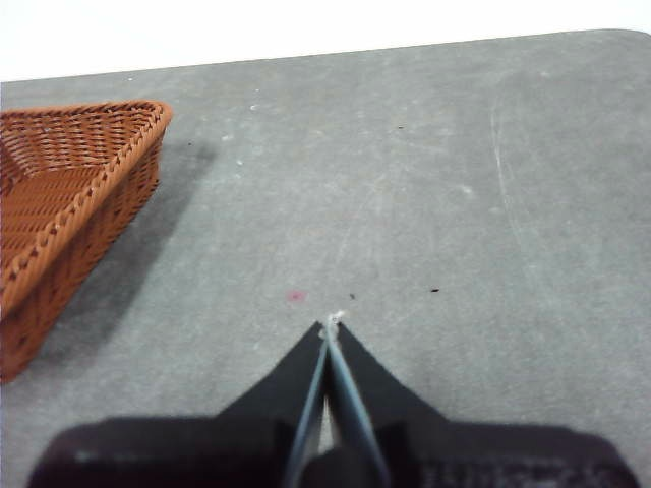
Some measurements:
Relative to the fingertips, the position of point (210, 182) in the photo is higher.
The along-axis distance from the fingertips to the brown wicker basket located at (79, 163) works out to 31.7 centimetres.
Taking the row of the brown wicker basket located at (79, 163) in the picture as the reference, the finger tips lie below it.
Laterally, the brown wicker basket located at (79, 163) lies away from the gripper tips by 23.8 centimetres left.
